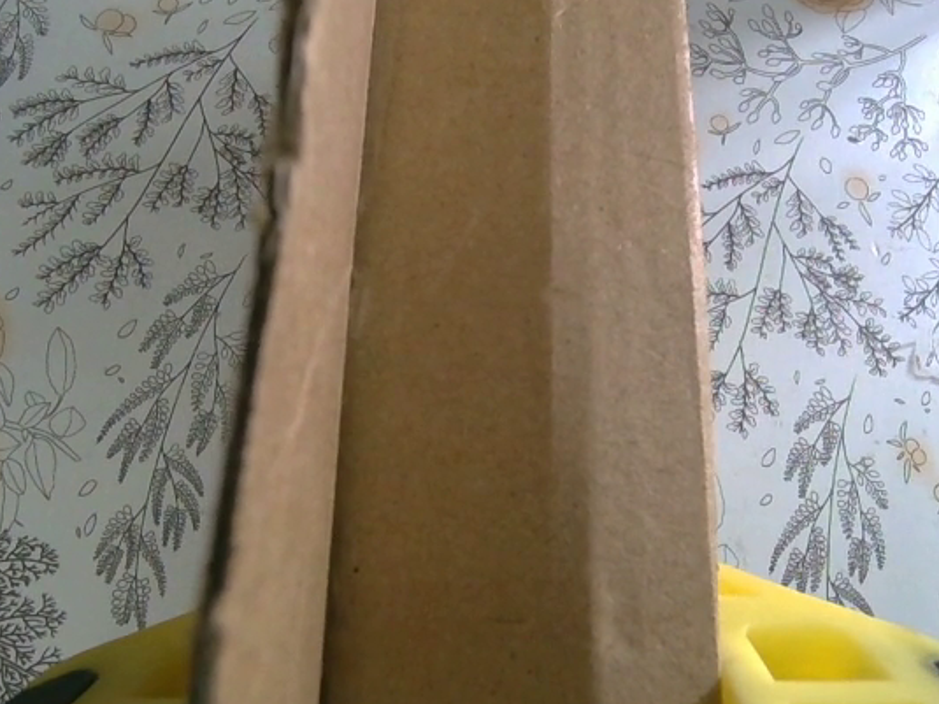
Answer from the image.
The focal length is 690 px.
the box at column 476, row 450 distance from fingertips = 3.8 cm
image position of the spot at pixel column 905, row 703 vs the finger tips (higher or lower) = lower
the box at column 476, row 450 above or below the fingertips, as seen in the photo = above
